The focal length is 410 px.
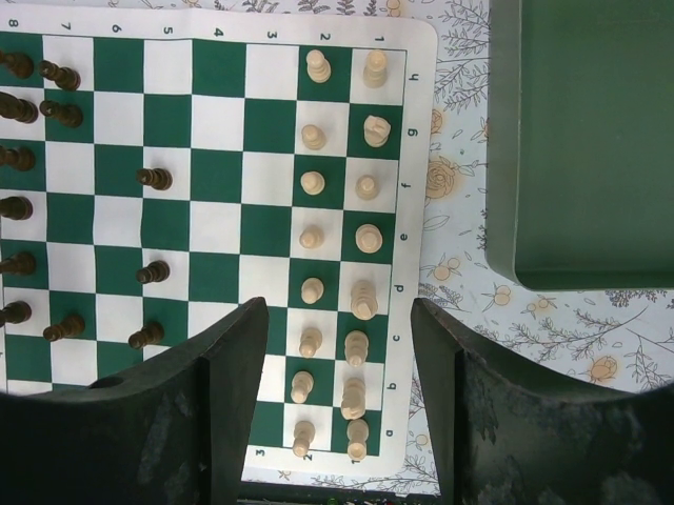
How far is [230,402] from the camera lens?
10.5cm

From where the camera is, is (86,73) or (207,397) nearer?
(207,397)

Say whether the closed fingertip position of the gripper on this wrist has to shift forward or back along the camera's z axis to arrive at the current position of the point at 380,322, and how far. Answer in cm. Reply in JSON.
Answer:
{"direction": "forward", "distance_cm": 15.4}

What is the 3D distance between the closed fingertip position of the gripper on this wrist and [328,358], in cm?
16.9

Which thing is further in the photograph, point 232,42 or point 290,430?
point 290,430

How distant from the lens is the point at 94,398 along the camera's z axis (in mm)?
62

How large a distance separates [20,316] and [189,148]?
0.181m

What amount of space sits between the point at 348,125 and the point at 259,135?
63mm

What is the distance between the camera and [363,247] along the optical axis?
0.251 meters

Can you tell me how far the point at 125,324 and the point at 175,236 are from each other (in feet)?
0.262

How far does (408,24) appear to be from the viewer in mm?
280

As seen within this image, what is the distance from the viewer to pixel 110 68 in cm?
29.2

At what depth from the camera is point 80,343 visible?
1.038 feet

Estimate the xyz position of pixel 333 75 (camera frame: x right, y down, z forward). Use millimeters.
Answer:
(-6, -126, 286)

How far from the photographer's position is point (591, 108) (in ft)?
0.919

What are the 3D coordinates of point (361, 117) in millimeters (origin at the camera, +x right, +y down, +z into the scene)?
(14, -98, 288)

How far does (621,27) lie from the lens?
0.274 metres

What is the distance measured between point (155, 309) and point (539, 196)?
0.293 m

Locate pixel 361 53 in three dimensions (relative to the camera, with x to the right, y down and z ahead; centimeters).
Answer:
(1.4, -14.1, 28.3)

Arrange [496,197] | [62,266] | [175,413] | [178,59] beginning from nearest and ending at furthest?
[175,413]
[496,197]
[178,59]
[62,266]

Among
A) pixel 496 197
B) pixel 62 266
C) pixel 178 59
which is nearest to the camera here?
pixel 496 197

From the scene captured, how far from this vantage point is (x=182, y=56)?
288 mm

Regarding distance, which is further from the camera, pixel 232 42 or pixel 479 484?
pixel 232 42

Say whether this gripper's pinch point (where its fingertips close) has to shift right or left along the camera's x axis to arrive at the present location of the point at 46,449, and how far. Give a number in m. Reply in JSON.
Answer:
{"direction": "left", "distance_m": 0.031}

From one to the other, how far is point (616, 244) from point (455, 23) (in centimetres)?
19.1

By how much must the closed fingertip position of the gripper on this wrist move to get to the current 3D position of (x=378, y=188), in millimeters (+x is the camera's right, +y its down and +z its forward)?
(28, -68, 143)
